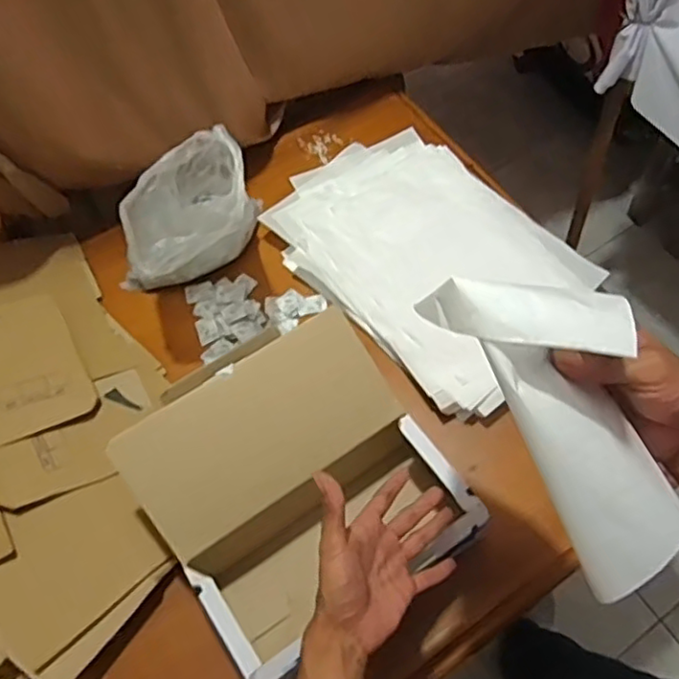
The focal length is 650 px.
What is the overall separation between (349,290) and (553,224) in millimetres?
1241

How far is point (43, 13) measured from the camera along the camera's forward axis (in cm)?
71.6

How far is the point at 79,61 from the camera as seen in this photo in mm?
782

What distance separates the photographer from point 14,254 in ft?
3.111

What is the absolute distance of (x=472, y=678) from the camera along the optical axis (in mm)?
1314

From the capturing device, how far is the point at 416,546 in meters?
0.583

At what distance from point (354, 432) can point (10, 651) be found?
411mm

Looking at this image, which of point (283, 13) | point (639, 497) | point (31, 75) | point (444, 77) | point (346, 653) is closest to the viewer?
point (639, 497)

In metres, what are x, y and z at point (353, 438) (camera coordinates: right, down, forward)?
(0.017, 0.107, 0.704)

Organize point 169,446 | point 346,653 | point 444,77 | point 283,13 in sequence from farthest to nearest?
point 444,77 > point 283,13 > point 169,446 > point 346,653

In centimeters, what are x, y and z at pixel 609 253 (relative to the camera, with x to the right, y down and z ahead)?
(79.7, -25.4, 185.6)

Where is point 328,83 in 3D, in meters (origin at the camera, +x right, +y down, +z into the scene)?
(-0.014, -0.410, 1.058)

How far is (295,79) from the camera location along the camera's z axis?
1.007 m

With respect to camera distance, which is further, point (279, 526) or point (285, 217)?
point (285, 217)

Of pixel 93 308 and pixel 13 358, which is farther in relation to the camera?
pixel 93 308

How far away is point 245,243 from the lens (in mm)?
938

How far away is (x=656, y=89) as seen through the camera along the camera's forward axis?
1.015m

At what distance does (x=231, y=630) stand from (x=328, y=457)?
7.52 inches

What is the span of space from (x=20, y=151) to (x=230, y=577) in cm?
57.7

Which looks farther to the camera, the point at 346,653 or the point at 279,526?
the point at 279,526

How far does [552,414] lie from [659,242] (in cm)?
164.7

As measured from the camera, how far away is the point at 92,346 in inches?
34.58

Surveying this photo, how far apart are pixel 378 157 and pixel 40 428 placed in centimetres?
59.5
